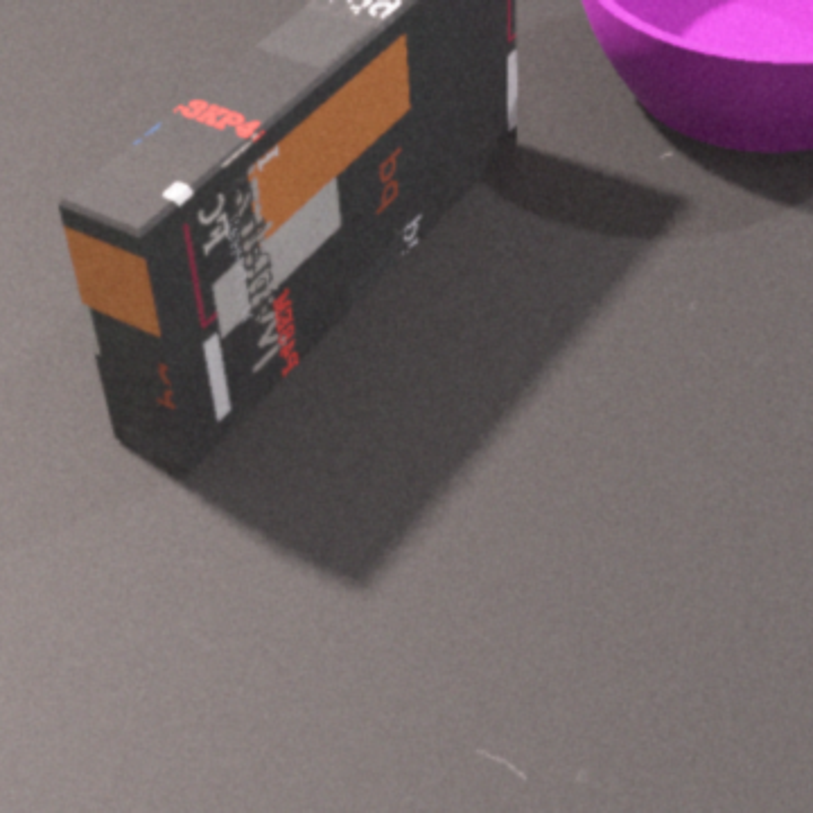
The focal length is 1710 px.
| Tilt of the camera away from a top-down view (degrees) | 46 degrees |
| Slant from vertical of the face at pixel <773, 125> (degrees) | 27 degrees |
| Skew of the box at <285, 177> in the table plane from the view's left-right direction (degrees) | 57 degrees |
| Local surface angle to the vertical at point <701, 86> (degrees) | 16 degrees |
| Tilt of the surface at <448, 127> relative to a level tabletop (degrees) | 90 degrees |
